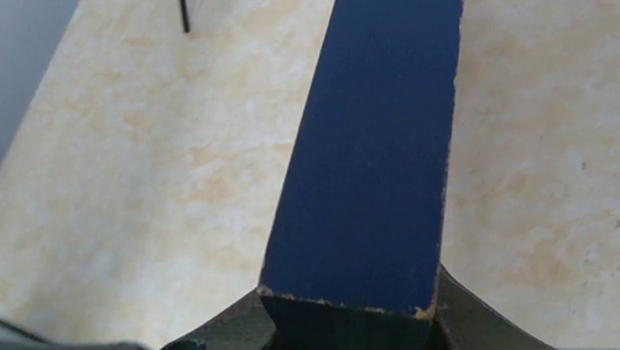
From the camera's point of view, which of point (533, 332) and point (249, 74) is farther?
point (249, 74)

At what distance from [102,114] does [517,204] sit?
20.94 inches

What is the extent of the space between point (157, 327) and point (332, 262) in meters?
0.559

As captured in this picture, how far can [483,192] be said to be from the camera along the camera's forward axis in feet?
1.527

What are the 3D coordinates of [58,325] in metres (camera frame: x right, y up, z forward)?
(-0.279, -0.169, 0.641)

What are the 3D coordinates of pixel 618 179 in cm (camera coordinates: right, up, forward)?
(25.7, -0.4, 41.7)

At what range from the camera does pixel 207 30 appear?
68.8 cm

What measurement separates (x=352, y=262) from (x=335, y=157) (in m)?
0.014

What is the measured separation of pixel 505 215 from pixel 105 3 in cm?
63.8

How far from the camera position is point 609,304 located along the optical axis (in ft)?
1.287

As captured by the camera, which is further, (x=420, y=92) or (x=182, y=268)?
(x=182, y=268)

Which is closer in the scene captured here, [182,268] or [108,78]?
[182,268]

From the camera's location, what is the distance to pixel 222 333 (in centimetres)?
8.2

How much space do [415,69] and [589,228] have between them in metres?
0.407

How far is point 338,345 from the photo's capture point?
0.075m

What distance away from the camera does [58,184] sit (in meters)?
0.715

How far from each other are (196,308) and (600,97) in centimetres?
44.1

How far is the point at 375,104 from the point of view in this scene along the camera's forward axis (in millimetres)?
73

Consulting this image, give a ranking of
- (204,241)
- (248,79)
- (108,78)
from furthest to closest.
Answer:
(108,78) > (248,79) > (204,241)

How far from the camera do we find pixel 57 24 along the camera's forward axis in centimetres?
85.8

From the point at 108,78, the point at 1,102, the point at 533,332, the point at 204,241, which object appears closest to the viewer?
the point at 533,332

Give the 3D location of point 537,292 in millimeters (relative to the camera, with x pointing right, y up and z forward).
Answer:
(186, -97, 419)

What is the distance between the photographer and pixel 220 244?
0.577m
